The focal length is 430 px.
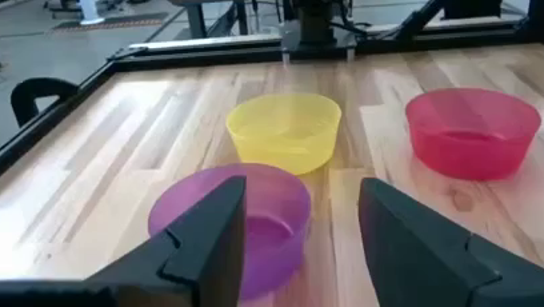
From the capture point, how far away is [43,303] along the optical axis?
0.036 m

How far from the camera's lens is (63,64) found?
12.144ft

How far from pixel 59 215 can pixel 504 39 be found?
0.691 metres

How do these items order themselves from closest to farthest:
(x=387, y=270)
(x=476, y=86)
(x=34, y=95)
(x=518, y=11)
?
(x=387, y=270)
(x=476, y=86)
(x=34, y=95)
(x=518, y=11)

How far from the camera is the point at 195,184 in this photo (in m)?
0.355

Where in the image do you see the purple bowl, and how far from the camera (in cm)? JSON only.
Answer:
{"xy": [275, 232], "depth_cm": 35.7}

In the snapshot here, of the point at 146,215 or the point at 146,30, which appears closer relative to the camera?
the point at 146,215

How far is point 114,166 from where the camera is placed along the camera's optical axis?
0.478m

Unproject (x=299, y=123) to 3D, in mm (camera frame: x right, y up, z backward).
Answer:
(30, 34, -481)

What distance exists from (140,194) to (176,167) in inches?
2.09

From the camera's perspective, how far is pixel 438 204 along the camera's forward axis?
369 mm

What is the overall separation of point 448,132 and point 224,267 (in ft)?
1.428

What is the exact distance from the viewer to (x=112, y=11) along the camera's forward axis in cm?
514.7

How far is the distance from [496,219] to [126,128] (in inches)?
17.17

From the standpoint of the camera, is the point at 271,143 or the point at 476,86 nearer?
the point at 271,143

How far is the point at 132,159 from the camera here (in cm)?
48.9

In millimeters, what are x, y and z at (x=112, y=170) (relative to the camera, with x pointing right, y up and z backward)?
(-174, -18, -473)

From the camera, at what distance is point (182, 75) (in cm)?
72.3
